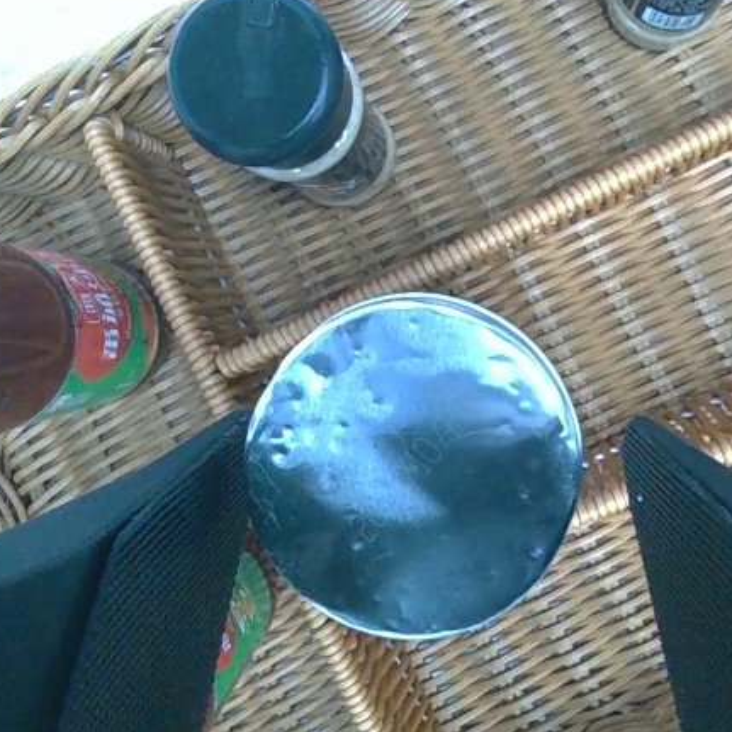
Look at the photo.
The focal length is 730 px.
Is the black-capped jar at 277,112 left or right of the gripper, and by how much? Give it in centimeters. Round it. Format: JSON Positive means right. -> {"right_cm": -4}
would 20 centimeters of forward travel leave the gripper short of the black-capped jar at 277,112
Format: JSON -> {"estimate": false}
